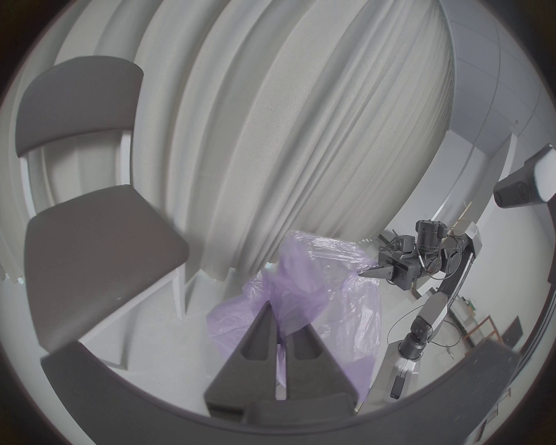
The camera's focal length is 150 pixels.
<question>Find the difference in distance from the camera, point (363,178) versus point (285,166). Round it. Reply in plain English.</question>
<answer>30 cm.</answer>
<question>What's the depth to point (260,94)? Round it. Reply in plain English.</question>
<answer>34 cm, roughly.</answer>
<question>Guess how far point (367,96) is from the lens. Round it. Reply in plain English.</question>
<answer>About 43 cm from the camera.</answer>
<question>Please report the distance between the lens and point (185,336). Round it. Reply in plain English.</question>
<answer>Looks like 45 cm.</answer>
